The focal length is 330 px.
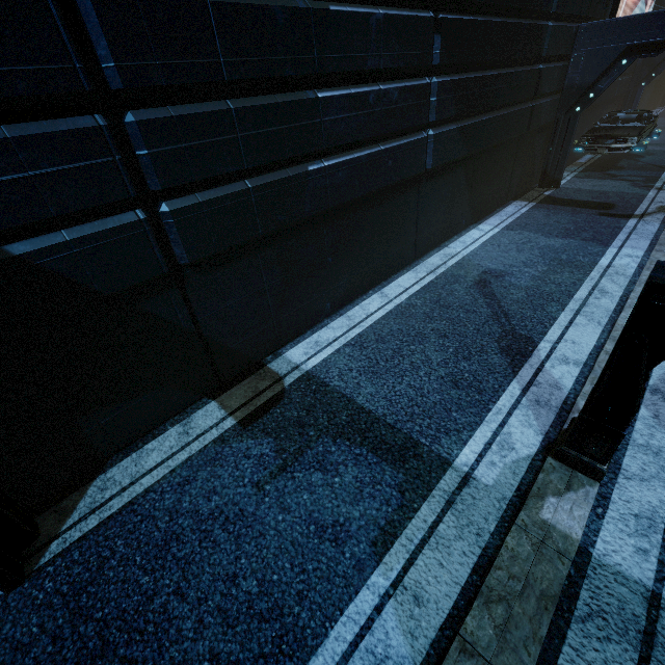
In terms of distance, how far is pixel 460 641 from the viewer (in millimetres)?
2910

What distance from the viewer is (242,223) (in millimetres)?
4754

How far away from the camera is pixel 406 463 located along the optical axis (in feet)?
14.2

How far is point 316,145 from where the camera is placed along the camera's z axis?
5180 millimetres

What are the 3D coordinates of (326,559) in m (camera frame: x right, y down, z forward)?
(-0.06, 2.42, 3.54)

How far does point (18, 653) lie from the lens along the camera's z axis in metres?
3.15

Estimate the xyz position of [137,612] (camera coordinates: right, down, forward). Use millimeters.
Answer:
(-1945, 2796, 3320)

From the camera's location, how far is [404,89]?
612 centimetres

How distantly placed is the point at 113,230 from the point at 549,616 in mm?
5749

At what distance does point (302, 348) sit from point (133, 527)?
3693 millimetres

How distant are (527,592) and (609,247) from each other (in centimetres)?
905

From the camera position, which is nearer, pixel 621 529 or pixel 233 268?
pixel 621 529

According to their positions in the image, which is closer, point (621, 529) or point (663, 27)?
point (621, 529)

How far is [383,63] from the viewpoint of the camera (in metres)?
5.55

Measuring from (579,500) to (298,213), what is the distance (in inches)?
210

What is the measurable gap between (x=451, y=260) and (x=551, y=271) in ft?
7.62

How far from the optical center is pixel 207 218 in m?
4.37

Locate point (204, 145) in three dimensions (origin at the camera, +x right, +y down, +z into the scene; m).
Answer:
(-1.55, -2.26, 4.02)

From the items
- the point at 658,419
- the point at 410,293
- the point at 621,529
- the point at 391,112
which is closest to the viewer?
the point at 621,529

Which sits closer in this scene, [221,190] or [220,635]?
[220,635]

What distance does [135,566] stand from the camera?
3658 millimetres

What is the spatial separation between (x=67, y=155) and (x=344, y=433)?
14.7ft

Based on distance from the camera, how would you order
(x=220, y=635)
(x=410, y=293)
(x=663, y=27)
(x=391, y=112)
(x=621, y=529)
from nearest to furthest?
(x=220, y=635), (x=621, y=529), (x=391, y=112), (x=410, y=293), (x=663, y=27)
